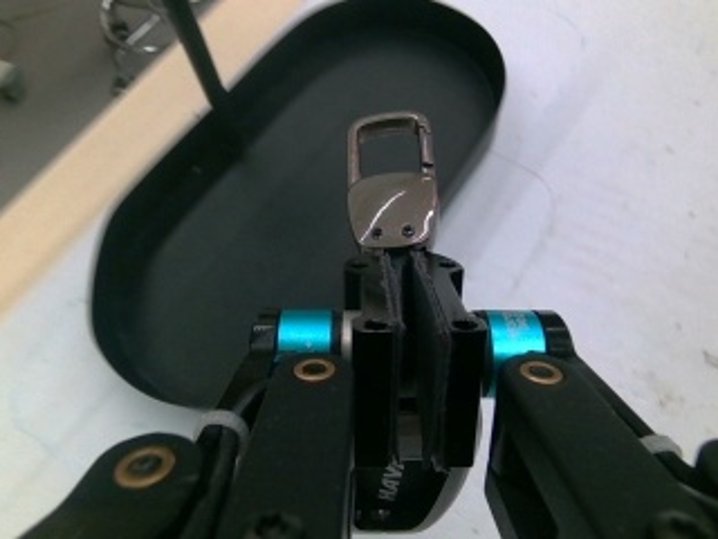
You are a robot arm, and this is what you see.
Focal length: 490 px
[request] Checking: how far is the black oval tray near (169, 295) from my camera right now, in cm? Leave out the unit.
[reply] 28
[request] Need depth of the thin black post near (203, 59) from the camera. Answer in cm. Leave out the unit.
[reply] 25
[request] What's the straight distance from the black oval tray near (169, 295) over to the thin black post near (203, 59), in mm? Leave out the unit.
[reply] 132
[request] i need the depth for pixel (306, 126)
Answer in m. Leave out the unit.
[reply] 0.33
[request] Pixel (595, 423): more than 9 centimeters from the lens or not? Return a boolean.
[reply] false
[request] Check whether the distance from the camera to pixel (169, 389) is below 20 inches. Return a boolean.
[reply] true
